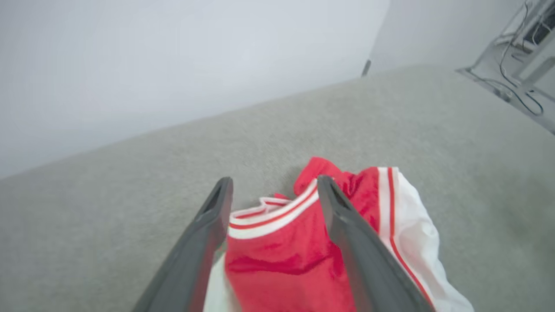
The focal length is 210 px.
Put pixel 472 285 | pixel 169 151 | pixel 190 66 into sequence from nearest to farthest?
pixel 472 285 → pixel 169 151 → pixel 190 66

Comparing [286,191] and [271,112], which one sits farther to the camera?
[271,112]

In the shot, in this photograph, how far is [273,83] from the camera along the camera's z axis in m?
0.512

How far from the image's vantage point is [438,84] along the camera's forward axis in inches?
16.51

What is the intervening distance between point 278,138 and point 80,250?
250 mm

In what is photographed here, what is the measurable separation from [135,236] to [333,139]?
0.865ft

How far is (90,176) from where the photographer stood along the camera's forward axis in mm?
258

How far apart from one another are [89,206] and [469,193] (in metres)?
0.455

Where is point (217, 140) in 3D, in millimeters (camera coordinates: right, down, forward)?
(-83, -11, 297)

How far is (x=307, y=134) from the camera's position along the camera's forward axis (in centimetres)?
30.9

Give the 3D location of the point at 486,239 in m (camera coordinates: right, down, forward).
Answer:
(0.238, 0.103, 0.225)

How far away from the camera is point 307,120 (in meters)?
0.329

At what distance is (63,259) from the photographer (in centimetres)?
19.4

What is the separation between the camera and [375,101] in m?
0.367

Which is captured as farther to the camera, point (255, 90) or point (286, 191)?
point (255, 90)

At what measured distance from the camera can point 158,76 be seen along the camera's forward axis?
0.376m

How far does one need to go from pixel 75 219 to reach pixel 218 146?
0.175m

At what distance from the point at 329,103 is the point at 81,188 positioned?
365 millimetres

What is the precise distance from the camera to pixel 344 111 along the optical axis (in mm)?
346

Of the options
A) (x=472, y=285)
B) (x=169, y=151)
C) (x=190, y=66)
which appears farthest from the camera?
(x=190, y=66)

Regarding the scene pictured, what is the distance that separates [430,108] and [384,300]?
0.411 m

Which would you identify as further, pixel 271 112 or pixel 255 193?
pixel 271 112

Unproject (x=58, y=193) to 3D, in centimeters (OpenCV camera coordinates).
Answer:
(-26.0, 5.5, 24.1)
